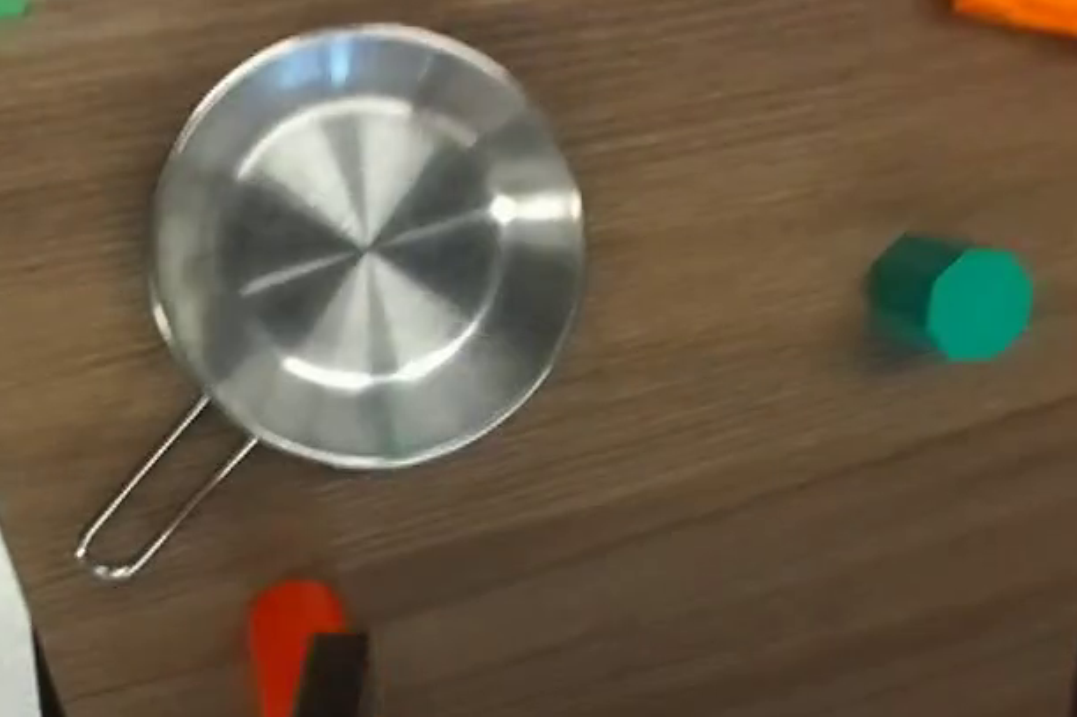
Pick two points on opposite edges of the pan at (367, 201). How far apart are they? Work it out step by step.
True size ≈ 12.9 cm
Opposite edges: (150, 279), (551, 369)
Size in pixels = sqrt((551 - 150)^2 + (369 - 279)^2) = 411 px
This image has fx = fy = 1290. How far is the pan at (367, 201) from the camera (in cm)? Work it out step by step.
Distance = focal length * true size / size in pixels = 1290 * 12.9 / 411 = 40.5 cm
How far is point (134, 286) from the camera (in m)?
0.408
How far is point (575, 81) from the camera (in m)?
0.414
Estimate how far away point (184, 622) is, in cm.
45.1
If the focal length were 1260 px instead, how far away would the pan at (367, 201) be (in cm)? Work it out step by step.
Distance = focal length * true size / size in pixels = 1260 * 12.9 / 411 = 39.5 cm
